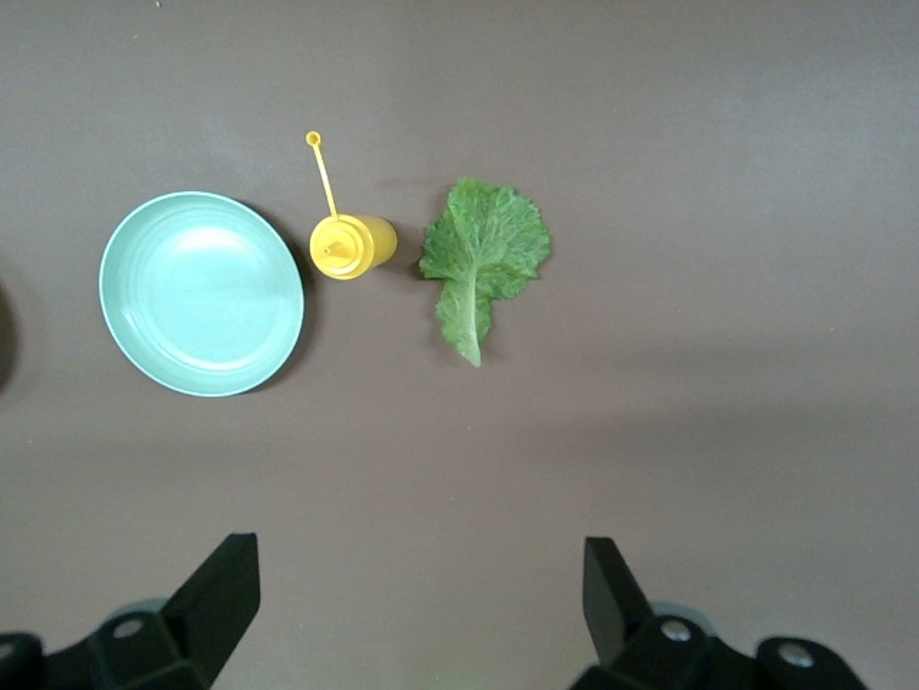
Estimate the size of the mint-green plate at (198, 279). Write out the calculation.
Real span ≈ 19.8 cm
Edges: (126, 218), (276, 369)
Span in the image = √((276 - 126)² + (369 - 218)²) = 213 px
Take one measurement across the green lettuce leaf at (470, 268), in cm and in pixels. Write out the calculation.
Real span ≈ 14.1 cm
Edges: (439, 318), (518, 194)
Span in the image = √((518 - 439)² + (318 - 194)²) = 147 px
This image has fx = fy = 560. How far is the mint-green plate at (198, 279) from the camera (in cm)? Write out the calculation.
Distance = focal length × real span / span in the image = 560 × 19.8 / 213 = 52.1 cm
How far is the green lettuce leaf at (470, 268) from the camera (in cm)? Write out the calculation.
Distance = focal length × real span / span in the image = 560 × 14.1 / 147 = 53.7 cm
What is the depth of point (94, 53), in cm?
51.4
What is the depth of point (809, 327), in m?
0.554
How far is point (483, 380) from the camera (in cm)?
57.3
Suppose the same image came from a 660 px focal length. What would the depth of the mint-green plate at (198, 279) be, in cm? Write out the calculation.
Distance = focal length × real span / span in the image = 660 × 19.8 / 213 = 61.4 cm
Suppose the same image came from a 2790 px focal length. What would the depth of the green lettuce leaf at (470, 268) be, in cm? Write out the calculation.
Distance = focal length × real span / span in the image = 2790 × 14.1 / 147 = 267.6 cm
